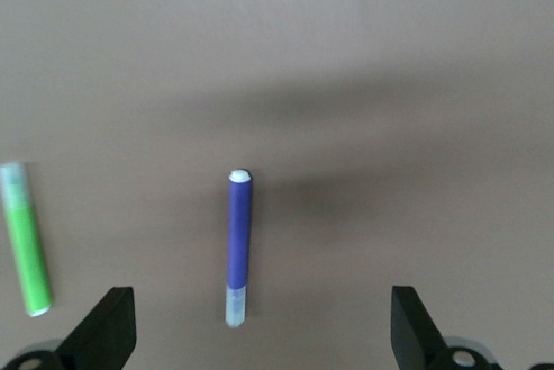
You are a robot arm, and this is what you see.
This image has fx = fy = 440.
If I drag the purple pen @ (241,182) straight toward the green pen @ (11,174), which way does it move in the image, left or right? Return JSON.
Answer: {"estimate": "left"}
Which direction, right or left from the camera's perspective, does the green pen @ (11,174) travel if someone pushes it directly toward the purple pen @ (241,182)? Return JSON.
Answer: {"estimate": "right"}
